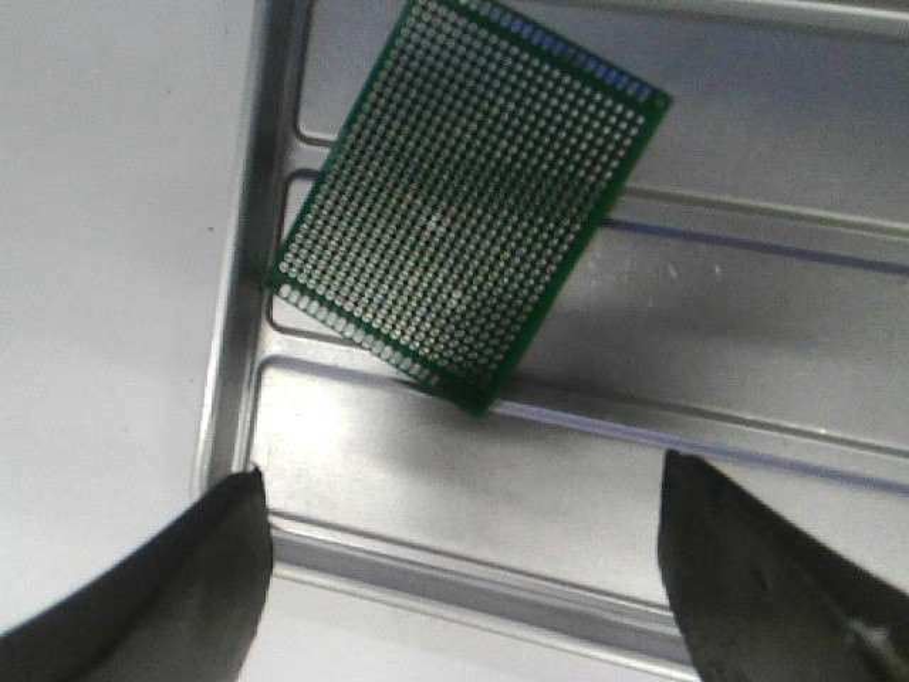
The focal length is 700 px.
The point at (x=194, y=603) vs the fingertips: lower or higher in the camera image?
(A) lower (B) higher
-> (A) lower
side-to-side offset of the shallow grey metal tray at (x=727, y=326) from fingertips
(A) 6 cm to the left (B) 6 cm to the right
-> (B) 6 cm to the right
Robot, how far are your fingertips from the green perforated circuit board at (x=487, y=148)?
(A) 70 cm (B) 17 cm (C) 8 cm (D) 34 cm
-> (C) 8 cm
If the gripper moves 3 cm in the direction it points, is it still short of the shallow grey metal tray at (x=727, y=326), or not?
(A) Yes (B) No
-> (A) Yes
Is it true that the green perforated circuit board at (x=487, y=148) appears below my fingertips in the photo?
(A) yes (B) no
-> (B) no
